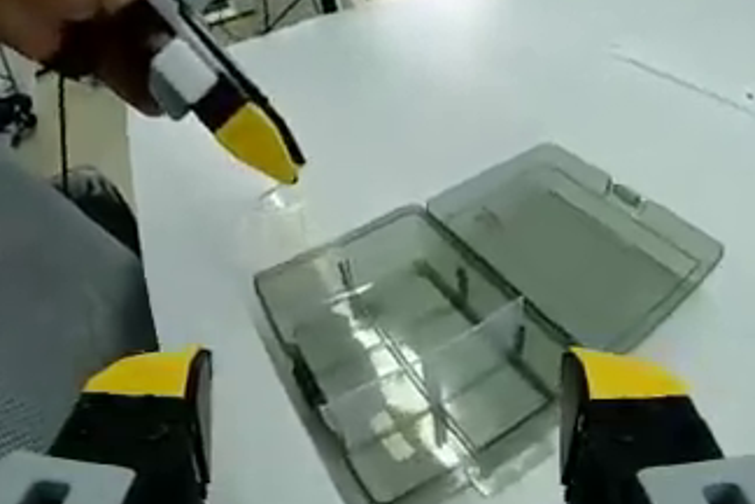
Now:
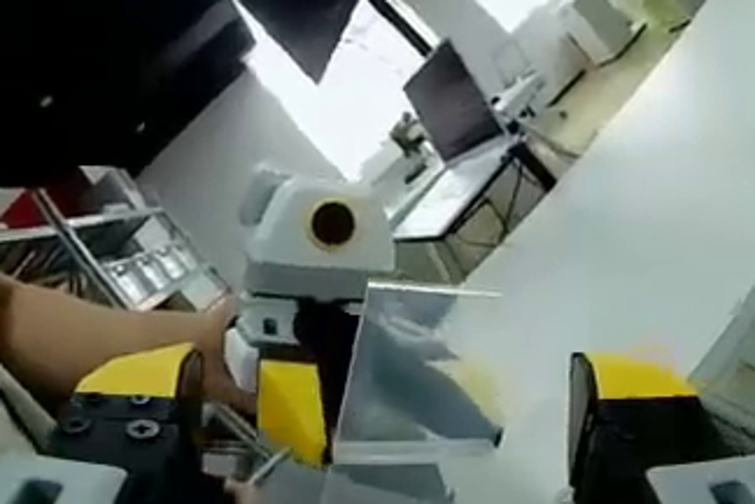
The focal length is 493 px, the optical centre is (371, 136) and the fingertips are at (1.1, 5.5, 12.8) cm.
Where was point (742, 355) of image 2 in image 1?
[487, 205]
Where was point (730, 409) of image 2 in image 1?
[471, 243]
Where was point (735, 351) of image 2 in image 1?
[481, 199]
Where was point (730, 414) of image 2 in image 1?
[471, 245]
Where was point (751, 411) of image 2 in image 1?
[488, 256]
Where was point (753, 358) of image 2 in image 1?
[498, 212]
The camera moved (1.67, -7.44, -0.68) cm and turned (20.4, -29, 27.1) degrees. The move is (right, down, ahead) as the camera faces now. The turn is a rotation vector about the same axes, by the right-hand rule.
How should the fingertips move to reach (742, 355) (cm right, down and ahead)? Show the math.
In image 1: (487, 205)
Lens distortion: too large to triangulate
Depth by eye ≈ 22.5 cm
Right of the camera ≈ 23.8 cm
Down from the camera ≈ 14.1 cm
From the fingertips = (right, down, depth) − fingertips = (23.8, 14.1, 22.5) − (1.1, 5.5, 12.8) = (22.7, 8.6, 9.7) cm
Between the fingers? no
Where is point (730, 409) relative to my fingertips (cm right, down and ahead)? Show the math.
In image 1: (471, 243)
Lens distortion: too large to triangulate
Depth by eye ≈ 19.7 cm
Right of the camera ≈ 21.1 cm
Down from the camera ≈ 16.0 cm
From the fingertips = (right, down, depth) − fingertips = (21.1, 16.0, 19.7) − (1.1, 5.5, 12.8) = (20.0, 10.5, 6.9) cm
Between the fingers? no
